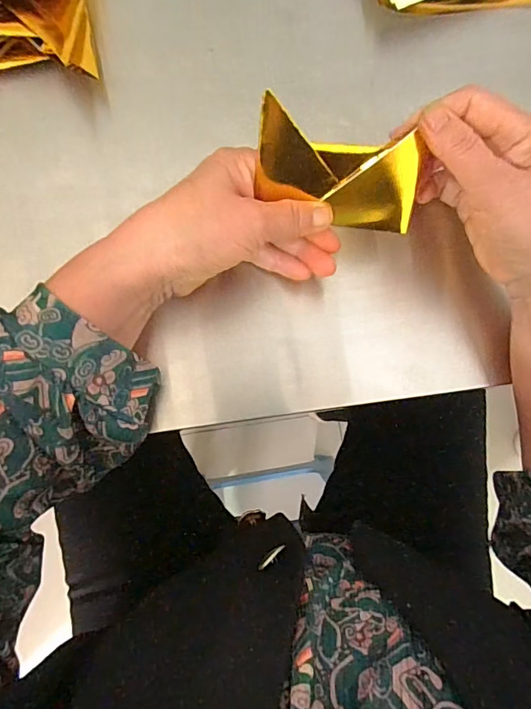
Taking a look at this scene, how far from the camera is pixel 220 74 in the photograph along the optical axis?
33.5 centimetres

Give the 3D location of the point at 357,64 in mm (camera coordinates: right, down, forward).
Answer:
(69, -217, 346)

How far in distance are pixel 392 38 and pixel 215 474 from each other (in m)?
0.87

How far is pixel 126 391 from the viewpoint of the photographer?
0.26 metres

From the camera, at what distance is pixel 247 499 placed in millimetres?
1000

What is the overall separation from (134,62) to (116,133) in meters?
0.06

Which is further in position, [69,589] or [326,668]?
[69,589]

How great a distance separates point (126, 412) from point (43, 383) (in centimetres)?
4.9

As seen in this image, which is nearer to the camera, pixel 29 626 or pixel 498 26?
pixel 498 26

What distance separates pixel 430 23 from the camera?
368 millimetres

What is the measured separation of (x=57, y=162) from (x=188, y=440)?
0.77m

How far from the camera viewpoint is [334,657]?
0.22m

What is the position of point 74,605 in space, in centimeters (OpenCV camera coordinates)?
(-19.0, 24.9, 45.9)

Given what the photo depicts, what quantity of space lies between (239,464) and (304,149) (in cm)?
86.3

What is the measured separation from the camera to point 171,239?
0.24 m

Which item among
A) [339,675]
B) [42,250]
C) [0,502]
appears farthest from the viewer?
[42,250]

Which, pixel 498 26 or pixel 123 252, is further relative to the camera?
pixel 498 26

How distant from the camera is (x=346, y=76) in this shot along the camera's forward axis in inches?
13.45

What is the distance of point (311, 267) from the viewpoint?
30.3 cm

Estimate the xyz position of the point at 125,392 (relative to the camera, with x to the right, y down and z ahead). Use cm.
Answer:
(-8.0, 2.2, 26.3)

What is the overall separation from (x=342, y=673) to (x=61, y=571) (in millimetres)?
338

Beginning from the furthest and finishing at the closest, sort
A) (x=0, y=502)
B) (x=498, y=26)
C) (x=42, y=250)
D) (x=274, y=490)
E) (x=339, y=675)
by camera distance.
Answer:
(x=274, y=490)
(x=498, y=26)
(x=42, y=250)
(x=0, y=502)
(x=339, y=675)

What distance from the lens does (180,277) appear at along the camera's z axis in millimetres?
255
